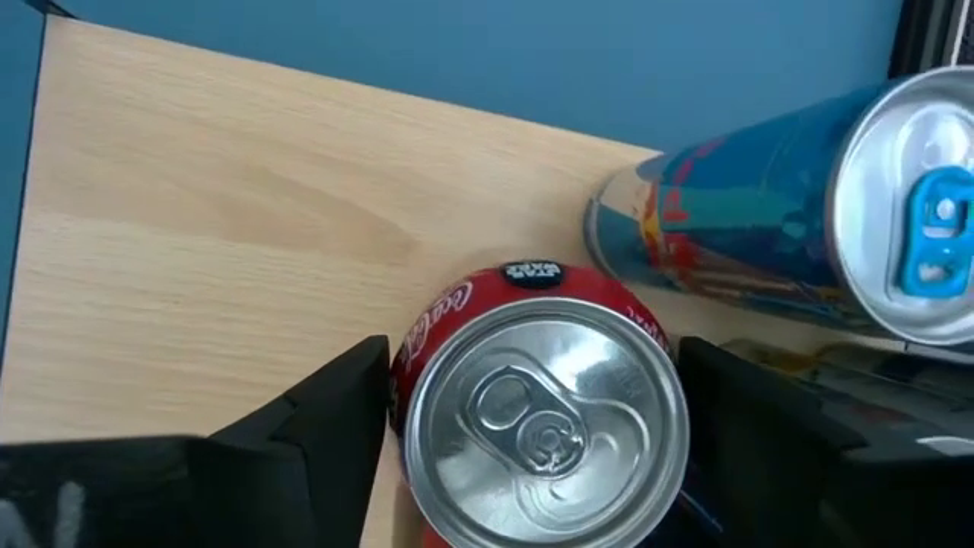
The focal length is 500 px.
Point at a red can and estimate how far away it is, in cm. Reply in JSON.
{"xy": [539, 423], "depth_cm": 8.8}
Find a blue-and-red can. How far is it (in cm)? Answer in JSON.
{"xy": [796, 221], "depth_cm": 9.8}
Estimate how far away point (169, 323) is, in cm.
19.1
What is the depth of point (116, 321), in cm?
18.8
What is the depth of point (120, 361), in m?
0.19
